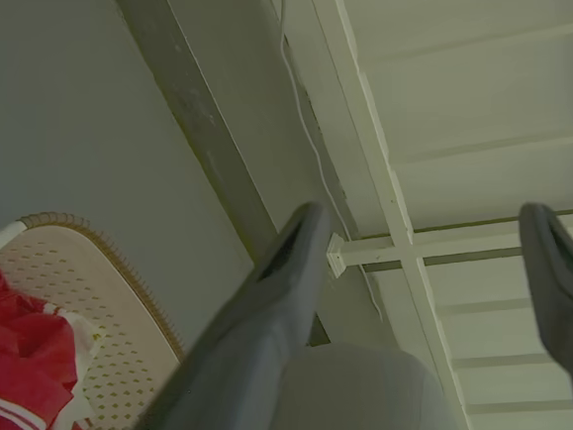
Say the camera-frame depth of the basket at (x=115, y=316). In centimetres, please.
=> 49.8 centimetres.
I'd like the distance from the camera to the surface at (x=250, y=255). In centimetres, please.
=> 86.6 centimetres.
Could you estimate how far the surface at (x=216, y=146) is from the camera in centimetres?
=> 75.3 centimetres.
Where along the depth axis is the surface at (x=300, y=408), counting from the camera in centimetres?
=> 65.8 centimetres.
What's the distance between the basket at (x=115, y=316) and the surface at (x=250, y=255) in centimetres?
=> 38.1 centimetres.
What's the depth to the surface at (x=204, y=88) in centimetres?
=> 70.3 centimetres.
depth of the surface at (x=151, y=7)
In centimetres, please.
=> 65.3 centimetres.
